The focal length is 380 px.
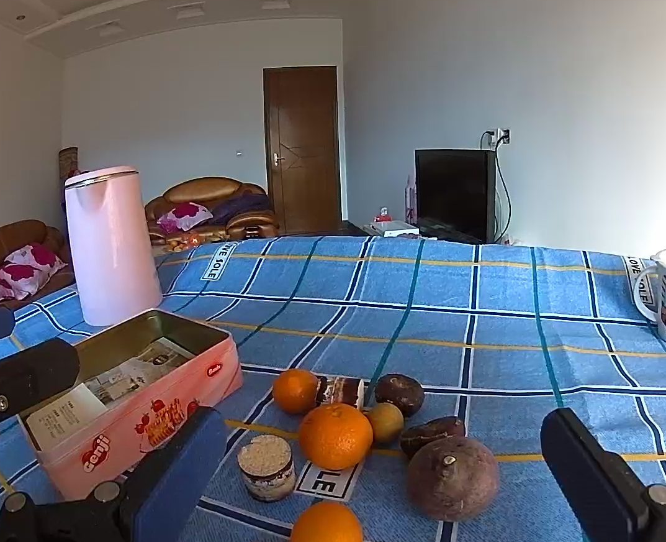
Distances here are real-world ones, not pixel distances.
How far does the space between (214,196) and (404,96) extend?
213.3 centimetres

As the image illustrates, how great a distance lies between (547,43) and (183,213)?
128.89 inches

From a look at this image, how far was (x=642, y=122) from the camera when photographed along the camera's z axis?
0.86 meters

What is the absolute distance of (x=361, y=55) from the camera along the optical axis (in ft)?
11.52

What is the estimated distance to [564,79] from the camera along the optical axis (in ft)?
3.81

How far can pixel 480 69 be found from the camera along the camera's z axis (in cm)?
170.2

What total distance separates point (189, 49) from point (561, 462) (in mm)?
4819

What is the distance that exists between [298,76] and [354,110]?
889 mm

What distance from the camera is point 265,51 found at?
3.93 m

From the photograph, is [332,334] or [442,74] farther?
[442,74]

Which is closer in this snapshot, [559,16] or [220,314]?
[220,314]

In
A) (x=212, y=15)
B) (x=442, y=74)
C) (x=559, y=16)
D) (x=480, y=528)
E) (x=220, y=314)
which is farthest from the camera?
(x=212, y=15)

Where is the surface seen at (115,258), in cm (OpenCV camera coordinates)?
(-30.6, -2.3, 47.2)

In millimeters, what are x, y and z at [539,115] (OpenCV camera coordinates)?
(846, -681, 1355)

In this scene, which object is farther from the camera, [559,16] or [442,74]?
[442,74]

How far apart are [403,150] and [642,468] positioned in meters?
2.89

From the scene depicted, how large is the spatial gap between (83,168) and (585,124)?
4.76 m

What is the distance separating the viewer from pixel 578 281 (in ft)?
1.34

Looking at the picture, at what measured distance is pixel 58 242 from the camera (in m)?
2.89

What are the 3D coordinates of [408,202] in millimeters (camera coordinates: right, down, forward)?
(524, -486, 2645)

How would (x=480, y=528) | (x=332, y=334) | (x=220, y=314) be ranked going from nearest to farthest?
1. (x=480, y=528)
2. (x=332, y=334)
3. (x=220, y=314)

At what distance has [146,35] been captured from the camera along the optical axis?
3.51 m

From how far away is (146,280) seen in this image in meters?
0.52
